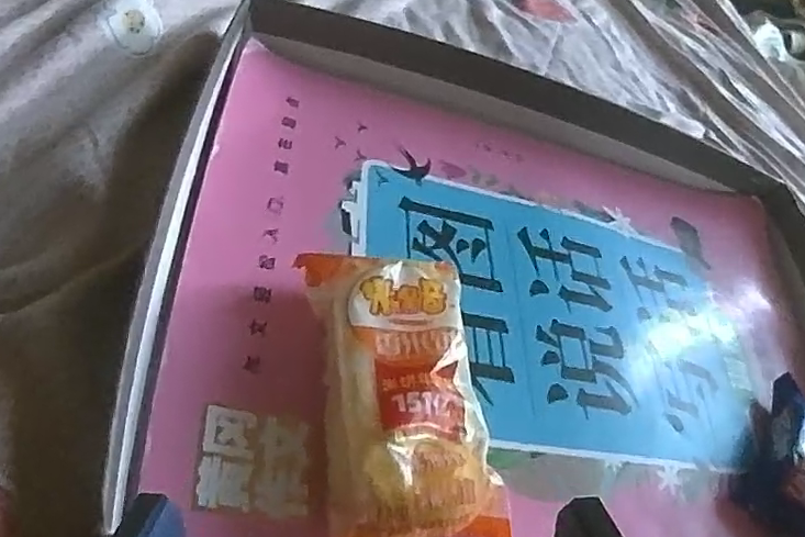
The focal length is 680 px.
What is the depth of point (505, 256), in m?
0.254
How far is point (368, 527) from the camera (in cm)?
15.2
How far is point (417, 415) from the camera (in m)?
0.167
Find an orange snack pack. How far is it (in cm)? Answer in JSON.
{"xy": [410, 478], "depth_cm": 15.9}
